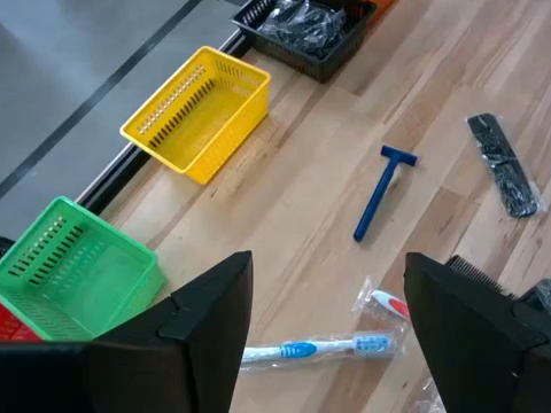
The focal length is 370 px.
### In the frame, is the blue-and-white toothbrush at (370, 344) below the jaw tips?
yes

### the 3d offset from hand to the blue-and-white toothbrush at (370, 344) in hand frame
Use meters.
right by 0.054 m, then down by 0.165 m, then forward by 0.166 m

